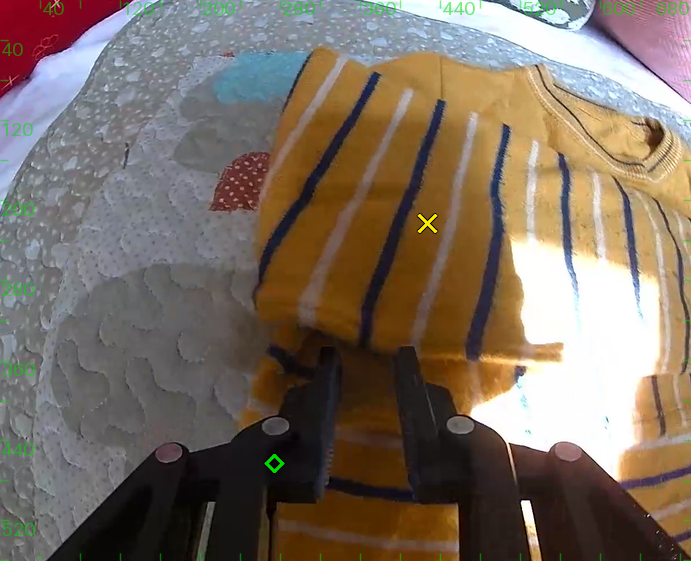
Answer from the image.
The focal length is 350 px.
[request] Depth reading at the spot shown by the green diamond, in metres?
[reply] 0.072 metres from the camera.
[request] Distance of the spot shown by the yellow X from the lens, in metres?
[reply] Roughly 0.131 metres from the viewpoint.
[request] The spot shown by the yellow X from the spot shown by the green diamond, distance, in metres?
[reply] Approximately 0.099 metres.
